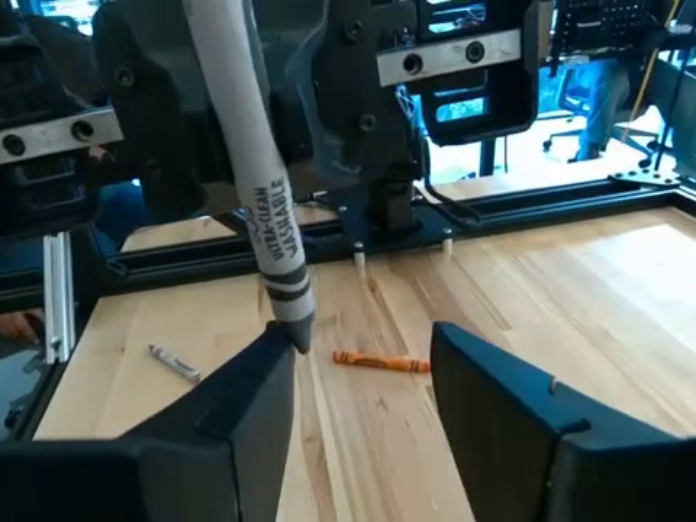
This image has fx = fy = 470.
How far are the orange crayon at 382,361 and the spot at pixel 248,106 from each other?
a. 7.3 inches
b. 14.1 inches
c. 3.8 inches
b
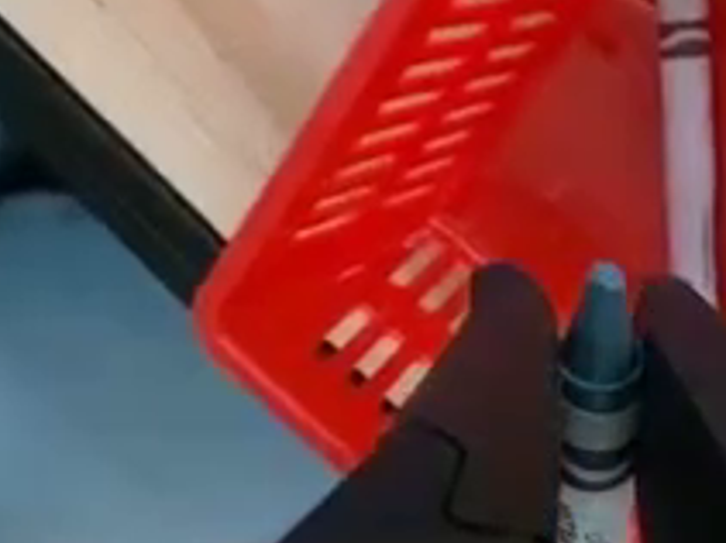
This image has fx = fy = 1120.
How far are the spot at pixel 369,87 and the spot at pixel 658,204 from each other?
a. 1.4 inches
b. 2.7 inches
b
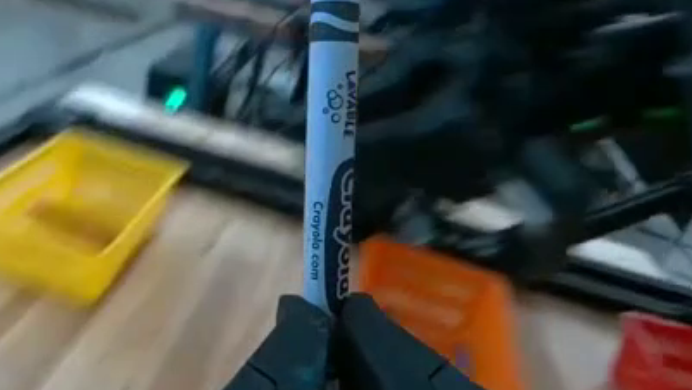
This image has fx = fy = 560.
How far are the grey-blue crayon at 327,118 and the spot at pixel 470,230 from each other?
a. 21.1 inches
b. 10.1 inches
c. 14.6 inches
a
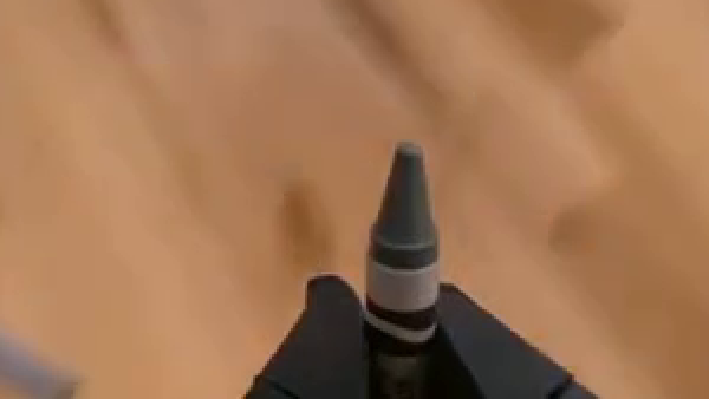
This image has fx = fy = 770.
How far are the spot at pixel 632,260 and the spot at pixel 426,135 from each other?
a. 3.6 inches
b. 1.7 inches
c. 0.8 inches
a
